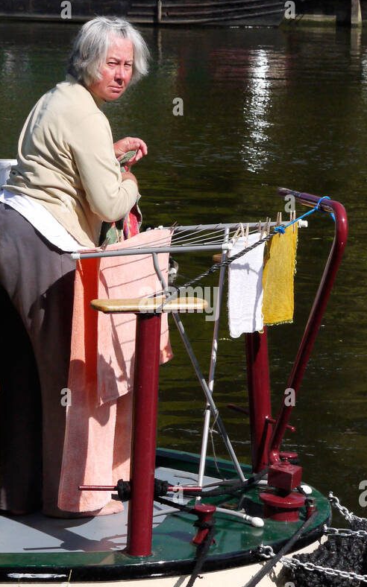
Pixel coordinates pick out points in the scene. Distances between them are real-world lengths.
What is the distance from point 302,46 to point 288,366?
35167 mm

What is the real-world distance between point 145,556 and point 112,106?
29.4 meters

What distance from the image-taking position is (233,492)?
33.7ft

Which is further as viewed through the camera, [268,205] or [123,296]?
[268,205]

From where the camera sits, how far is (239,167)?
30.3 meters

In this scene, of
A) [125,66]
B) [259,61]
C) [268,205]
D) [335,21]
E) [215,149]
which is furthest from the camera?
[335,21]

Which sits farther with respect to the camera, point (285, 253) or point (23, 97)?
point (23, 97)

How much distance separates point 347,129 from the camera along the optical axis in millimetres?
35168

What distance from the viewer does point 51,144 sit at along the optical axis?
922cm

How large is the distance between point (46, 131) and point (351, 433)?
6424 mm

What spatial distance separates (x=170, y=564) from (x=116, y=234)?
1.65m

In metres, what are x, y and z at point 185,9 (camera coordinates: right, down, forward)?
(0.04, -6.03, 56.20)

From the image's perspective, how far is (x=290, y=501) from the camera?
9810mm

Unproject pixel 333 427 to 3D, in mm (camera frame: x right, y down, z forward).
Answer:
(878, 782, 15460)

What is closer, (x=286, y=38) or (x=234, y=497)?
(x=234, y=497)

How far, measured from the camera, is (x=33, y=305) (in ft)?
31.2

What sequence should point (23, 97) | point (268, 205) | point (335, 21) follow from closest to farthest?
1. point (268, 205)
2. point (23, 97)
3. point (335, 21)

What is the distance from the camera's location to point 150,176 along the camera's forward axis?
2912cm

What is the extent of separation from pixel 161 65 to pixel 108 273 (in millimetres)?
37377

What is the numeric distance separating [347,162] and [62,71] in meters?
12.7

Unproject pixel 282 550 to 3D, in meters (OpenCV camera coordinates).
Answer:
(0.35, 0.90, 9.27)

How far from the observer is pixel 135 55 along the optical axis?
9327 mm

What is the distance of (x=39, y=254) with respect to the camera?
942 cm
